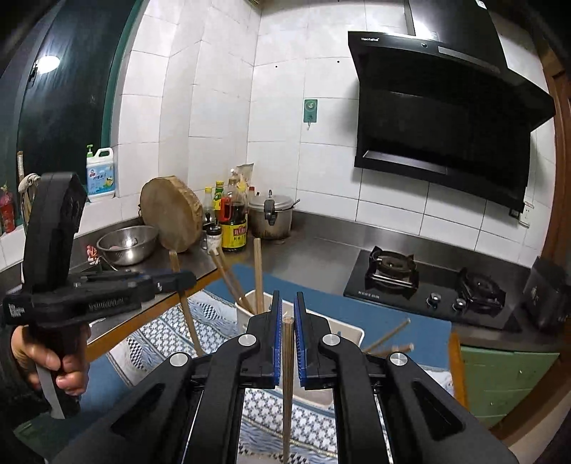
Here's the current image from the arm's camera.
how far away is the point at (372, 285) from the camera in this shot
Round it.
Looks like 72 cm.

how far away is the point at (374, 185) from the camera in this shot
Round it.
Looks like 95 cm.

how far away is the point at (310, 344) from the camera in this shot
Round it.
Looks like 8 cm.

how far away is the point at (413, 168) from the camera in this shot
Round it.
Looks like 79 cm.

